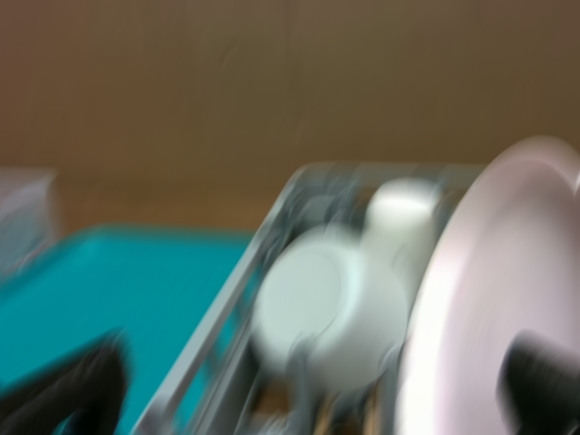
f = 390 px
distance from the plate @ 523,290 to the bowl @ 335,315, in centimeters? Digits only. 10.6
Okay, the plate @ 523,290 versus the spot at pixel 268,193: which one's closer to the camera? plate @ 523,290
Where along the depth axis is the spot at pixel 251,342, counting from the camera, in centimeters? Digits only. 28.3
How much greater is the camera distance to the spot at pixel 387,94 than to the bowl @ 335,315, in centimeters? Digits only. 30.5
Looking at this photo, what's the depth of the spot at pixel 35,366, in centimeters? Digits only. 35.3
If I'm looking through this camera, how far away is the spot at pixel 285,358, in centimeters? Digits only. 24.6
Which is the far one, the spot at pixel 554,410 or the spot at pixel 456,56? spot at pixel 456,56
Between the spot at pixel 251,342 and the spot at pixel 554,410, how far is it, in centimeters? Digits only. 23.1
